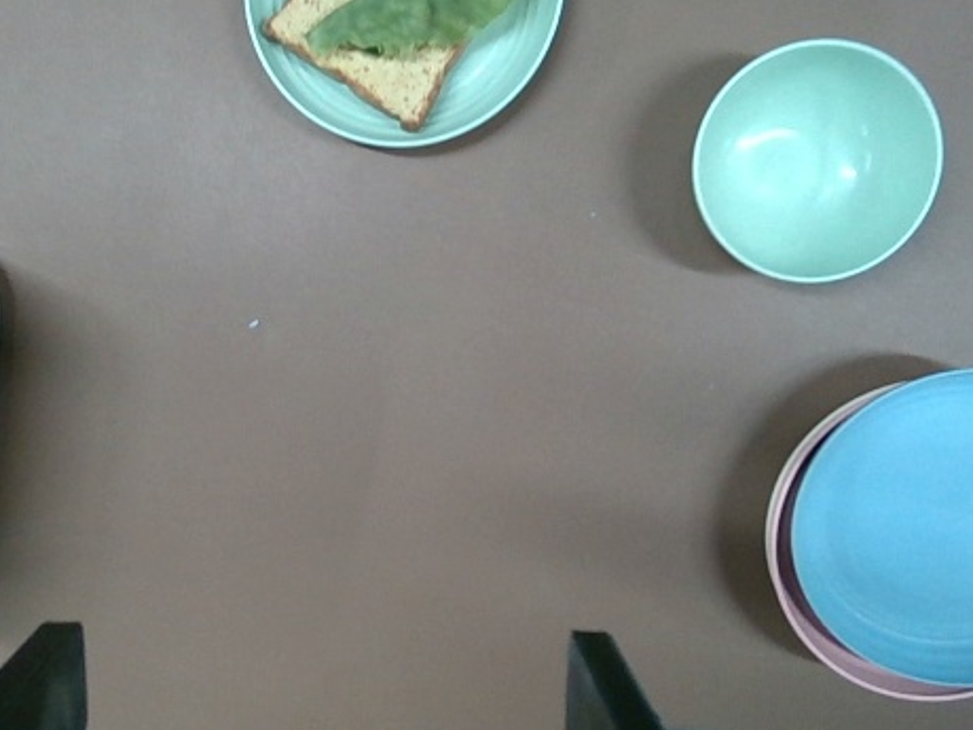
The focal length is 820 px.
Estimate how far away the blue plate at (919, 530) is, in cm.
50.8
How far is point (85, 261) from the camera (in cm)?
57.2
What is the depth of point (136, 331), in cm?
57.4
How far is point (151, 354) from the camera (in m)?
0.575
